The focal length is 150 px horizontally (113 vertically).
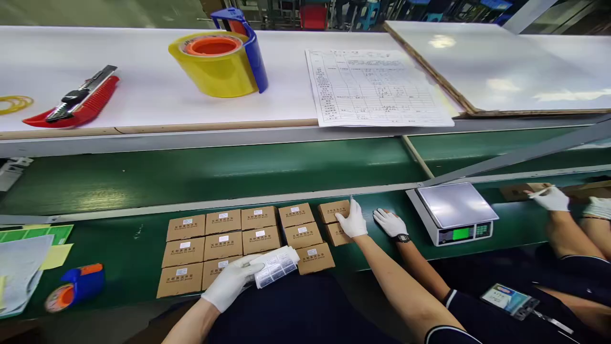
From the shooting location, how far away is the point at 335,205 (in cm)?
61.0

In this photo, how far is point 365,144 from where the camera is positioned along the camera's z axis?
95.4 cm

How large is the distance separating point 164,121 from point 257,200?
433 millimetres

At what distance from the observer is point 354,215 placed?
544mm

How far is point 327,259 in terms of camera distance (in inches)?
20.27

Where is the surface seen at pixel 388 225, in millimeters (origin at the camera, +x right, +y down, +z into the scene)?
(351, 291, 658)

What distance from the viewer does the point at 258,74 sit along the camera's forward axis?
228mm

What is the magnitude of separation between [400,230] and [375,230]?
103 millimetres

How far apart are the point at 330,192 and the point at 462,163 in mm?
829

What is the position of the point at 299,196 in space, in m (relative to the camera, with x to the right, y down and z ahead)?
(-0.037, 0.111, 0.603)

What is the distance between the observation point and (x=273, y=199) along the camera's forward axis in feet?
1.95

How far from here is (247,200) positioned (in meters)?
0.59

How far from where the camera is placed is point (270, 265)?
38.8cm

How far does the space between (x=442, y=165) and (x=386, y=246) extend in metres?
0.68

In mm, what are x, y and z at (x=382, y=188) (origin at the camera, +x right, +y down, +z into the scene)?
(345, 81, 702)

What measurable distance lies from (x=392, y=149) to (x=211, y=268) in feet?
3.73

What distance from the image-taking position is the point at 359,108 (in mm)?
231
